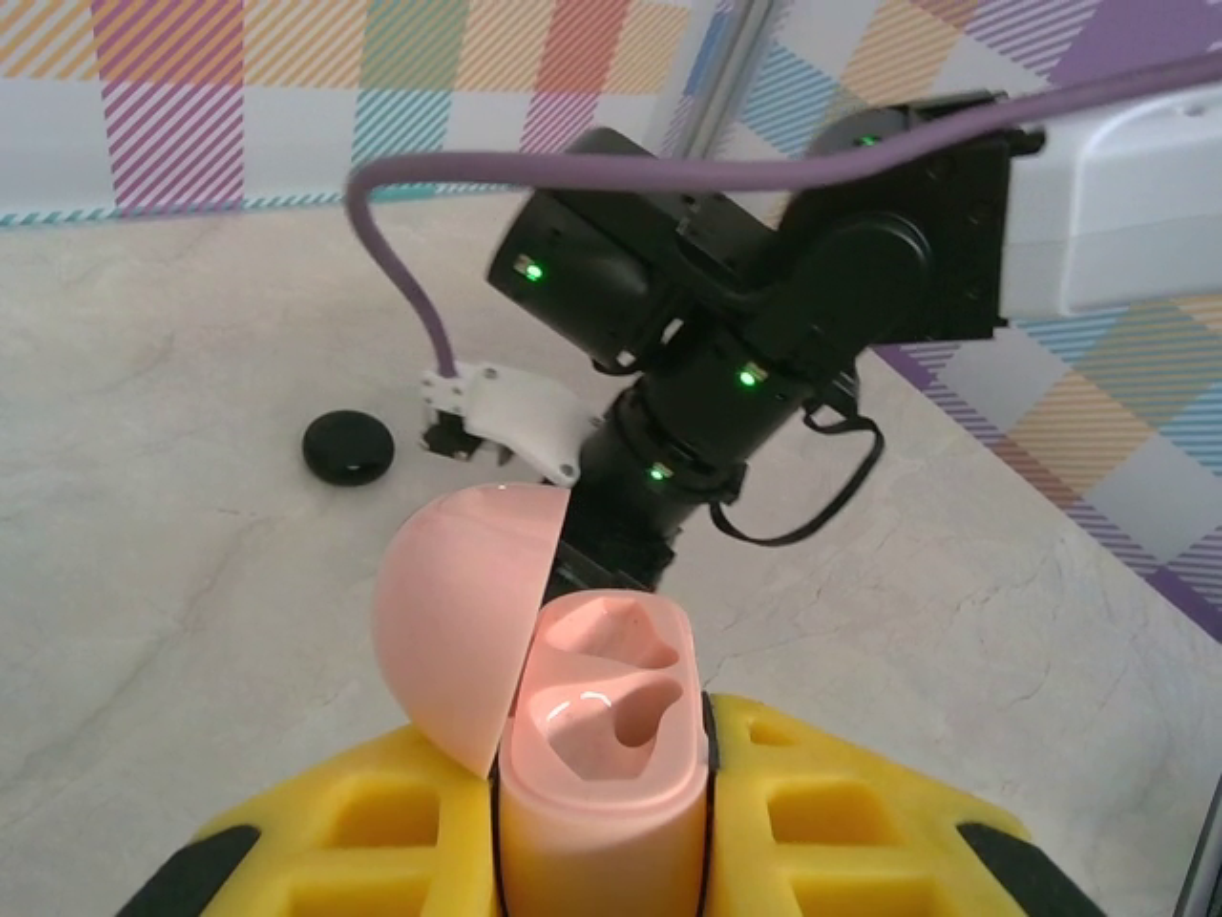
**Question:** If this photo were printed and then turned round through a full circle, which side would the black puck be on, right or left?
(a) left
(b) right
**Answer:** (a)

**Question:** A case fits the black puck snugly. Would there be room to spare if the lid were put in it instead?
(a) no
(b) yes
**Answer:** (b)

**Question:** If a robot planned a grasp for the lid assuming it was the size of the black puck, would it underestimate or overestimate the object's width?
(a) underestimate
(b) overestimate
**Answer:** (b)

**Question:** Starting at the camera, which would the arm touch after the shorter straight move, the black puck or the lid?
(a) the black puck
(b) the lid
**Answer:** (b)

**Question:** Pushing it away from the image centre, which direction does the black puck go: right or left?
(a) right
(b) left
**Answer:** (b)

